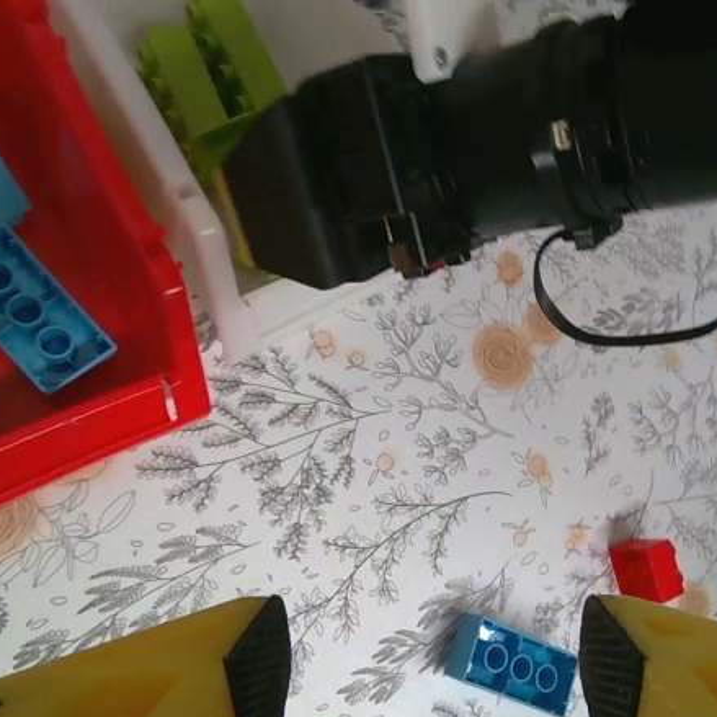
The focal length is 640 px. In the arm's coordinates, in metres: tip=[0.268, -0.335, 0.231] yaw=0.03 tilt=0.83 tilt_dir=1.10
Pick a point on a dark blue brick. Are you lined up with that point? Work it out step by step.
Dark blue brick: pixel (507, 667)
Where the gripper would land, going straight down: (209, 582)
Gap right in the picture ≈ 0.141 m
Gap up in the picture ≈ -0.043 m
Picture right, in the arm's axes = (cos(yaw), sin(yaw)) = (cos(0.03), sin(0.03)) = (1.000, 0.030)
Picture up, in the arm's axes = (-sin(yaw), cos(yaw)) = (-0.030, 1.000)
Move = gap right × picture right + gap up × picture up = 0.141 × (1.000, 0.030) + (-0.043) × (-0.030, 1.000) = (0.142, -0.039) m
Target = tip + move = (0.268, -0.335) + (0.142, -0.039) = (0.410, -0.374) m
Distance to move = √(0.142² + (-0.039)²) = 0.147 m
Lined up (within 0.02 m)? 0.147 ≥ 0.02, so no
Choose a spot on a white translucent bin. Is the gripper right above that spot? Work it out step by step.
White translucent bin: pixel (198, 244)
Where the gripper would land, going straight down: (209, 582)
Gap right in the picture ≈ -0.023 m
Gap up in the picture ≈ 0.119 m
Picture right, in the arm's axes = (cos(yaw), sin(yaw)) = (cos(0.03), sin(0.03)) = (1.000, 0.030)
Picture up, in the arm's axes = (-sin(yaw), cos(yaw)) = (-0.030, 1.000)
Move = gap right × picture right + gap up × picture up = -0.023 × (1.000, 0.030) + 0.119 × (-0.030, 1.000) = (-0.027, 0.118) m
Target = tip + move = (0.268, -0.335) + (-0.027, 0.118) = (0.241, -0.217) m
Distance to move = √((-0.027)² + 0.118²) = 0.121 m
Lined up (within 0.02 m)? 0.121 ≥ 0.02, so no
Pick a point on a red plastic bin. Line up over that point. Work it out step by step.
Red plastic bin: pixel (41, 449)
Where the gripper would land, going straight down: (209, 582)
Gap right in the picture ≈ -0.067 m
Gap up in the picture ≈ 0.048 m
Picture right, in the arm's axes = (cos(yaw), sin(yaw)) = (cos(0.03), sin(0.03)) = (1.000, 0.030)
Picture up, in the arm's axes = (-sin(yaw), cos(yaw)) = (-0.030, 1.000)
Move = gap right × picture right + gap up × picture up = -0.067 × (1.000, 0.030) + 0.048 × (-0.030, 1.000) = (-0.068, 0.046) m
Target = tip + move = (0.268, -0.335) + (-0.068, 0.046) = (0.200, -0.289) m
Distance to move = √((-0.068)² + 0.046²) = 0.082 m
Lined up before moving (within 0.02 m)? 0.082 ≥ 0.02, so no
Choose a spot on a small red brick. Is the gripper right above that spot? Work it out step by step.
Small red brick: pixel (645, 569)
Where the gripper would land, going straight down: (209, 582)
Gap right in the picture ≈ 0.230 m
Gap up in the picture ≈ 0.001 m
Picture right, in the arm's axes = (cos(yaw), sin(yaw)) = (cos(0.03), sin(0.03)) = (1.000, 0.030)
Picture up, in the arm's axes = (-sin(yaw), cos(yaw)) = (-0.030, 1.000)
Move = gap right × picture right + gap up × picture up = 0.230 × (1.000, 0.030) + 0.001 × (-0.030, 1.000) = (0.230, 0.008) m
Target = tip + move = (0.268, -0.335) + (0.230, 0.008) = (0.498, -0.327) m
Distance to move = √(0.230² + 0.008²) = 0.230 m
Lined up (within 0.02 m)? 0.230 ≥ 0.02, so no
